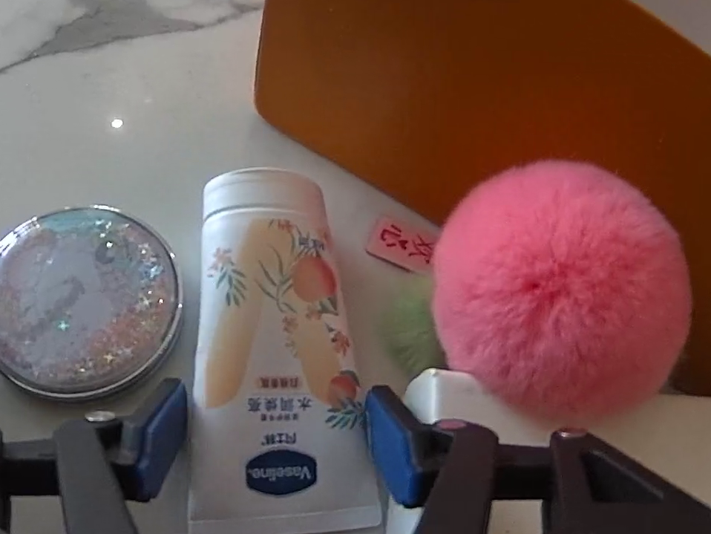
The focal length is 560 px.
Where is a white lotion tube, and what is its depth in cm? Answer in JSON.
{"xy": [272, 301], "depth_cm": 14.7}
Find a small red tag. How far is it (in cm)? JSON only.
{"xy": [398, 241], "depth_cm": 20.9}
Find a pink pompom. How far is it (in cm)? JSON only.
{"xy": [562, 286], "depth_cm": 12.5}
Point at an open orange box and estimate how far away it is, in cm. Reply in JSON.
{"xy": [473, 63], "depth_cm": 15.7}
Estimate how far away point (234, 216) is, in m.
0.16
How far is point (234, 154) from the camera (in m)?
0.23
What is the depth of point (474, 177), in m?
0.19
